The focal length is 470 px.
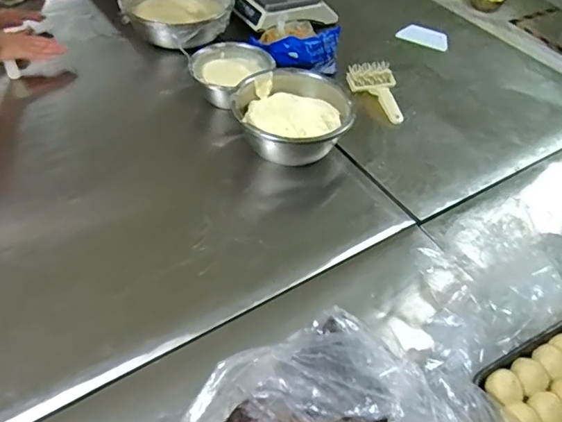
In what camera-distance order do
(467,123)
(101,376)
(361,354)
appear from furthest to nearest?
(467,123) → (101,376) → (361,354)

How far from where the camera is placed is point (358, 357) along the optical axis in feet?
1.987

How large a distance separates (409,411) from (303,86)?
73.5cm

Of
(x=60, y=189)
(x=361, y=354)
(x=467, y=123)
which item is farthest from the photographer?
(x=467, y=123)

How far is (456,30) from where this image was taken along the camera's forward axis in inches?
58.15

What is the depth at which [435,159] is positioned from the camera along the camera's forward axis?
105.9 cm

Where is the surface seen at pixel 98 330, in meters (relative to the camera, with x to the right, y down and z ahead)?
(-0.274, 0.180, 0.709)

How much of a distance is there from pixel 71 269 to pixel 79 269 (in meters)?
0.013

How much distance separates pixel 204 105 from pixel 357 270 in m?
0.595

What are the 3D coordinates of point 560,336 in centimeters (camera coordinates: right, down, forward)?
(41.9, 18.9, 70.7)

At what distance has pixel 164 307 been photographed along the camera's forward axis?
74.5cm

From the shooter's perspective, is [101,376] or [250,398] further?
[101,376]

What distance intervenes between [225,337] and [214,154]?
1.653 feet

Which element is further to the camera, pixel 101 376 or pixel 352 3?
pixel 352 3

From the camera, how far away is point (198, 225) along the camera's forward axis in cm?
86.5

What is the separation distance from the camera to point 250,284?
0.791 m

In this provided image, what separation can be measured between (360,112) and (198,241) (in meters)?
0.554

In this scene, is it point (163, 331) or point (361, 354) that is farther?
point (163, 331)

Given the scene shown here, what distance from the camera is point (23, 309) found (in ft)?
2.322

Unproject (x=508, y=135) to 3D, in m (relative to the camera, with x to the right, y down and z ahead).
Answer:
(0.547, -0.181, 1.135)

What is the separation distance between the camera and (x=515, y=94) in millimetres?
1251

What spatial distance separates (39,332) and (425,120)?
94.4 centimetres

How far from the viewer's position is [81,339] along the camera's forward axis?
2.294ft
